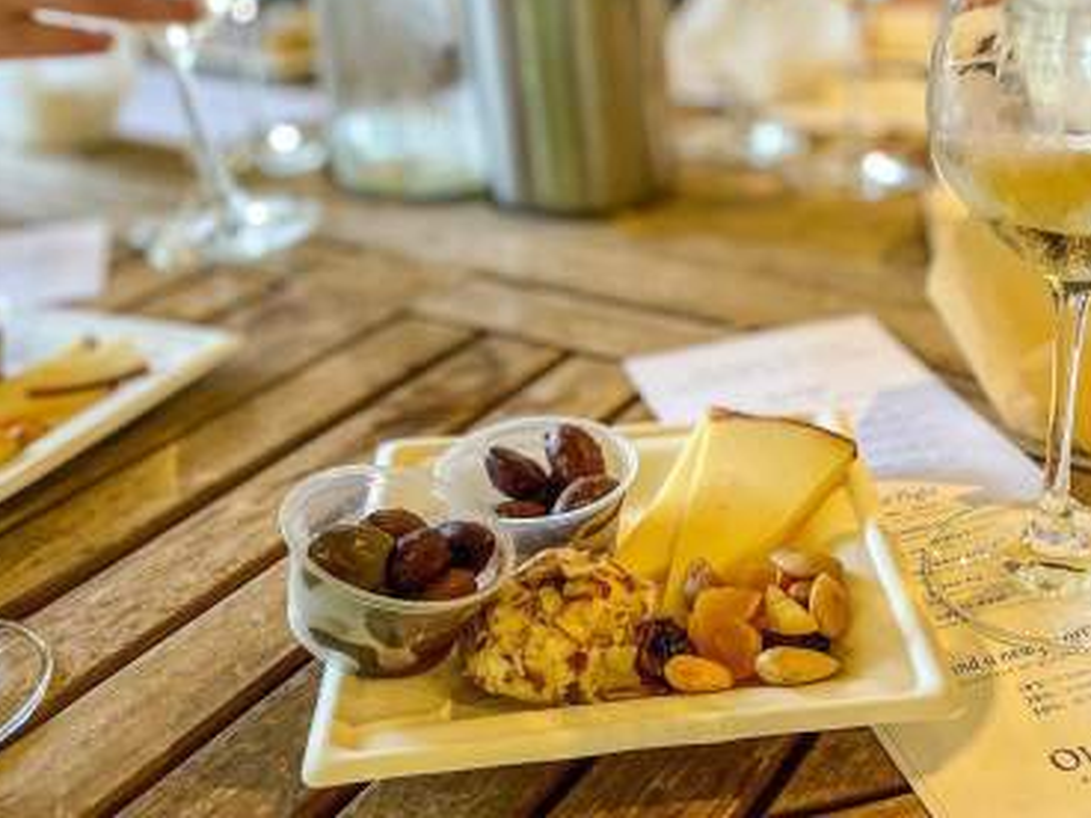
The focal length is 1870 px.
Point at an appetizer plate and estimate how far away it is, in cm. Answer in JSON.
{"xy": [629, 724], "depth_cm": 46.9}
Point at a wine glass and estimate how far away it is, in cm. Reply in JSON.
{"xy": [1089, 137], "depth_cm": 54.8}
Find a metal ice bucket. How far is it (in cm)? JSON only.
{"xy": [567, 54], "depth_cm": 87.8}
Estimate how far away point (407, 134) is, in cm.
95.3
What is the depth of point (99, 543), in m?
0.60
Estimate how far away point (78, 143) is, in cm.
109.8
